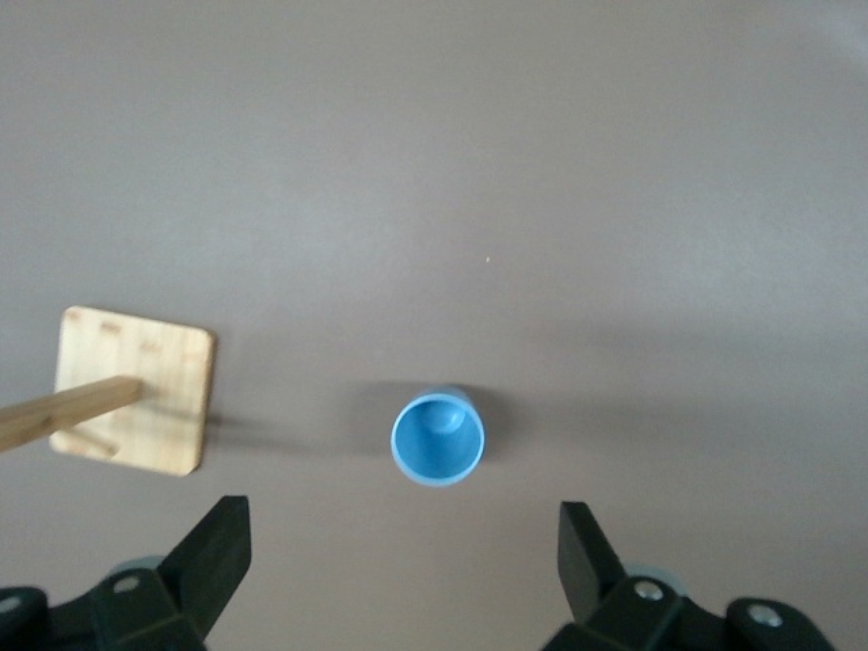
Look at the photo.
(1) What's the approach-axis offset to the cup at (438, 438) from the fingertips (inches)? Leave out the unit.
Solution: 14.9
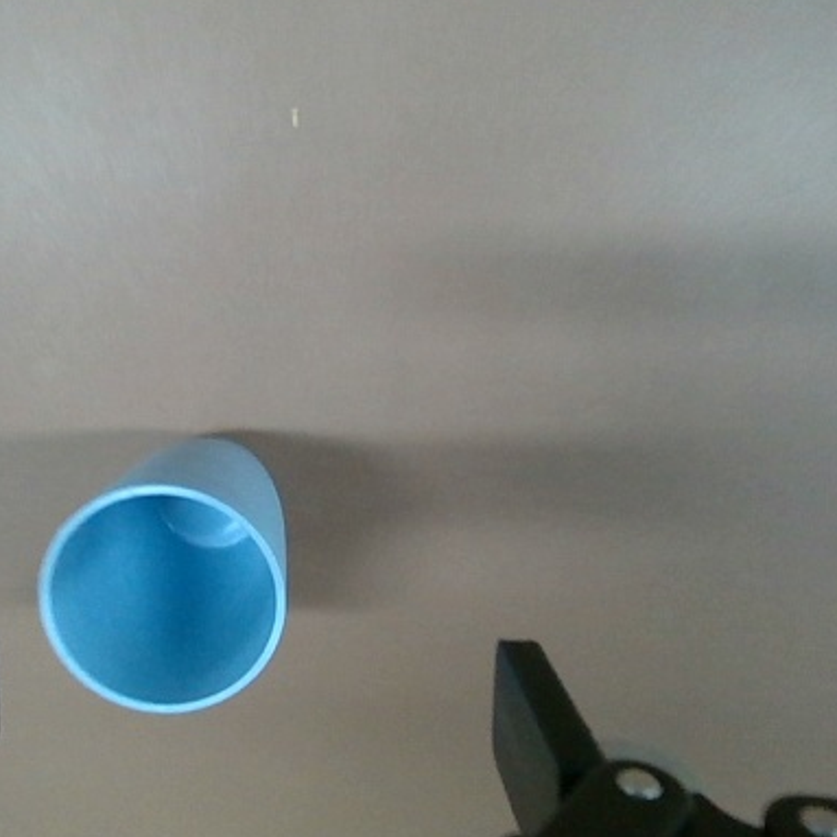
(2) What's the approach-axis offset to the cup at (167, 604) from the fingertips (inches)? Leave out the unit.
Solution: 6.7
